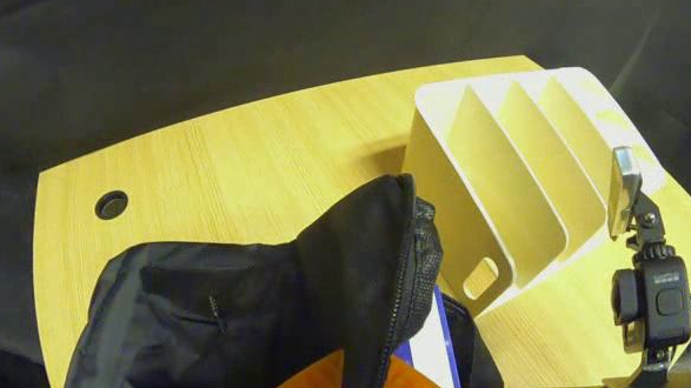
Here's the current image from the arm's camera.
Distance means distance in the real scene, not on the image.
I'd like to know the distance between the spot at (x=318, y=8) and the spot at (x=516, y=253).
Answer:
approx. 18.3 inches
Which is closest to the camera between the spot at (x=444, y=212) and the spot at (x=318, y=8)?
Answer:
the spot at (x=444, y=212)
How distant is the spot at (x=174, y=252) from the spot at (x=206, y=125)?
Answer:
approx. 11.8 inches
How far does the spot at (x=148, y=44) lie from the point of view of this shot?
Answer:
approx. 16.5 inches
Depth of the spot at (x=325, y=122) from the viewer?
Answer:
approx. 24.2 inches
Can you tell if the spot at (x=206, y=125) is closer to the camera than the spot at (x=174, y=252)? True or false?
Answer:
false
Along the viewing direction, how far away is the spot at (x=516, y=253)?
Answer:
approx. 15.8 inches
